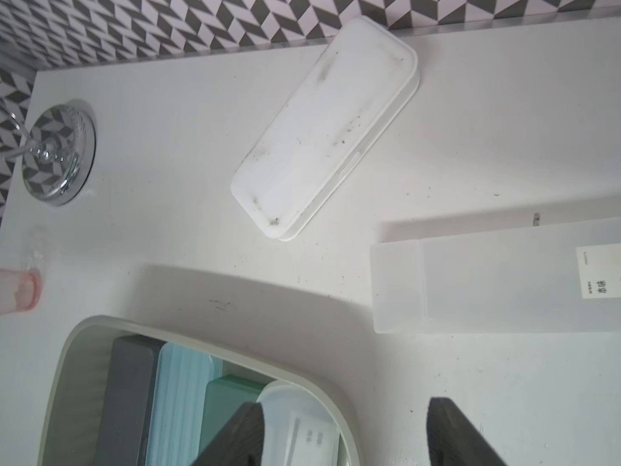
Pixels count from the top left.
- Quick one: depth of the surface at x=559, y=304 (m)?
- ~0.202 meters
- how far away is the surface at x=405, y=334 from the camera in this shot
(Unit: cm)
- ~24.1 centimeters
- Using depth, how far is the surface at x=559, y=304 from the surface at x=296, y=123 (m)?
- ~0.254 meters
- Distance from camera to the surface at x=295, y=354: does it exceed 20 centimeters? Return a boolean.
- True
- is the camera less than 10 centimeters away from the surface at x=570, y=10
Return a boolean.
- False
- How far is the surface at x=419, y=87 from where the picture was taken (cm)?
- ~27.2 centimeters
